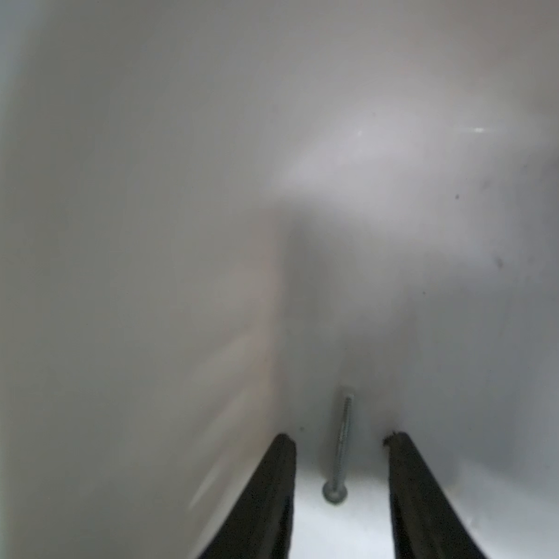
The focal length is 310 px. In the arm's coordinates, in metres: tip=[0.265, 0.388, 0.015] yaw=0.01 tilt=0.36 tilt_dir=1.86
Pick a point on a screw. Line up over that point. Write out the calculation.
Screw: pixel (332, 490)
Spot straight below the gripper: (325, 447)
Offset right in the picture: about 0.003 m
Offset up in the picture: about -0.014 m
Picture right, in the arm's axes = (cos(yaw), sin(yaw)) = (cos(0.01), sin(0.01)) = (1.000, 0.010)
Picture up, in the arm's axes = (-sin(yaw), cos(yaw)) = (-0.010, 1.000)
Move = offset right * picture right + offset up * picture up = 0.003 * (1.000, 0.010) + (-0.014) * (-0.010, 1.000) = (0.003, -0.014) m
New position = tip + move = (0.265, 0.388) + (0.003, -0.014) = (0.268, 0.374) m
Length of the move = sqrt(0.003^2 + (-0.014)^2) = 0.014 m
Lined up before moving (within 0.02 m)? 0.014 < 0.02, so yes
